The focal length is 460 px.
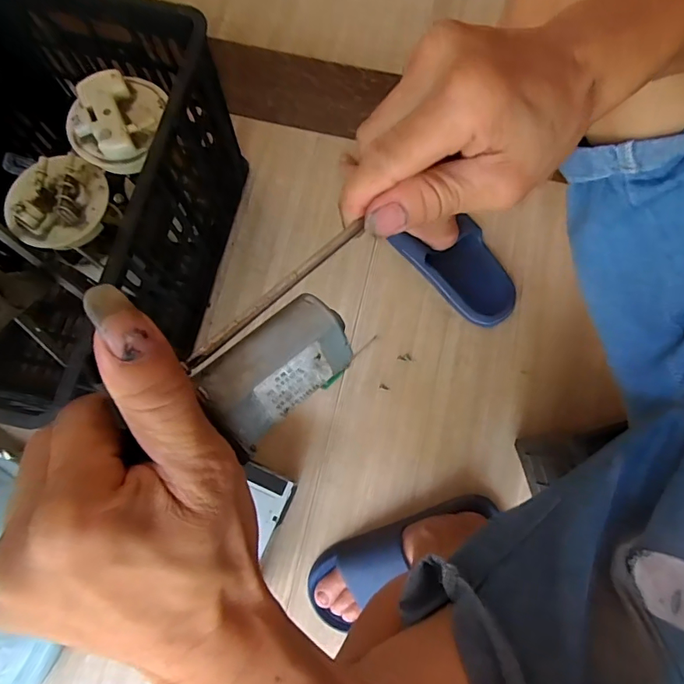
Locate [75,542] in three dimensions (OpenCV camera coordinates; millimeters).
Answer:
(-78, 58, 135)

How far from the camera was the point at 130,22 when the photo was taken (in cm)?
53.9

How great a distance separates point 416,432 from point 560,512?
1.188 feet

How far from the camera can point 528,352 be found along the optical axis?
737mm

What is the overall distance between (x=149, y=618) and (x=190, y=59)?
0.59 metres

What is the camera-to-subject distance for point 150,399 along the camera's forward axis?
5.75 inches

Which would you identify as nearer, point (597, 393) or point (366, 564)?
point (366, 564)

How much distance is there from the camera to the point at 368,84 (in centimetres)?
80.3

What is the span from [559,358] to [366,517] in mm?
390

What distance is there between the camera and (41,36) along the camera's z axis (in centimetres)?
59.0

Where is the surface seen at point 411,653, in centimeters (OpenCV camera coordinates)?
(4.6, 20.4, 30.4)

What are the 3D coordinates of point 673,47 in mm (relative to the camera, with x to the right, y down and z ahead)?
(150, -133, 209)

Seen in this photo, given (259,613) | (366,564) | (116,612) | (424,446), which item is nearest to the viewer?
(116,612)

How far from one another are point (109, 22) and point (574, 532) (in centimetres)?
71.2

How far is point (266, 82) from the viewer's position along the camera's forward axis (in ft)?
2.59

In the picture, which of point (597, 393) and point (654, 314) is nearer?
point (654, 314)

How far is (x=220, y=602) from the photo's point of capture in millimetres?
165

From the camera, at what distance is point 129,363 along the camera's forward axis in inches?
5.67

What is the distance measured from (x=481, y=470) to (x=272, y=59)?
0.76m

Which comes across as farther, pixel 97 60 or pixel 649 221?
pixel 97 60

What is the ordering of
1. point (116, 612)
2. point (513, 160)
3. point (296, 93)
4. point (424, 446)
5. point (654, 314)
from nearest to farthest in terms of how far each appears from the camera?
1. point (116, 612)
2. point (513, 160)
3. point (654, 314)
4. point (424, 446)
5. point (296, 93)

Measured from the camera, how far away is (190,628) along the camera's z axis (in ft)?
0.52

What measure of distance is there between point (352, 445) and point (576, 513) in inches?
14.98
